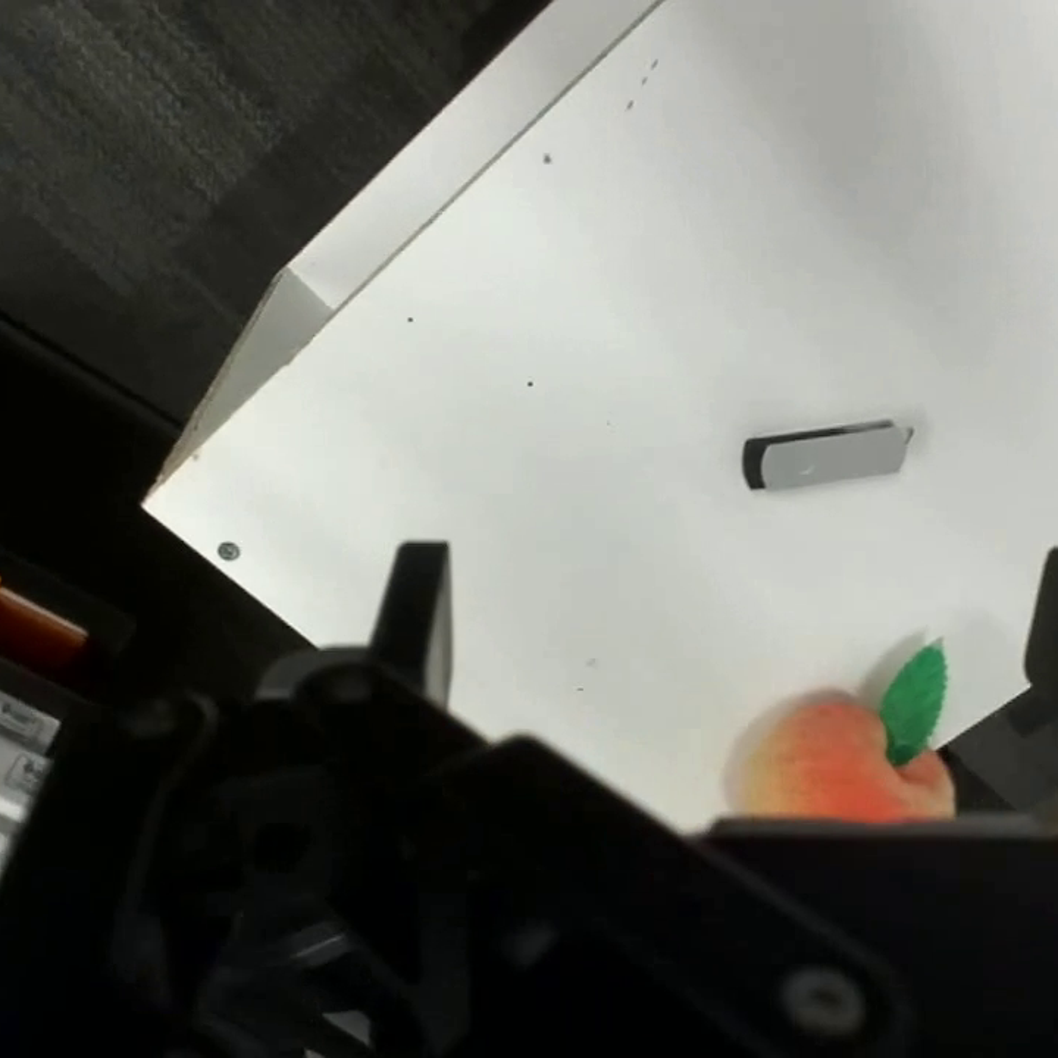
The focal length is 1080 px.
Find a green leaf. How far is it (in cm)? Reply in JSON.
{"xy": [919, 692], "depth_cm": 39.8}
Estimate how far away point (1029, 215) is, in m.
0.34
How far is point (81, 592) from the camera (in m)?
0.88
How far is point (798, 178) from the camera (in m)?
0.33
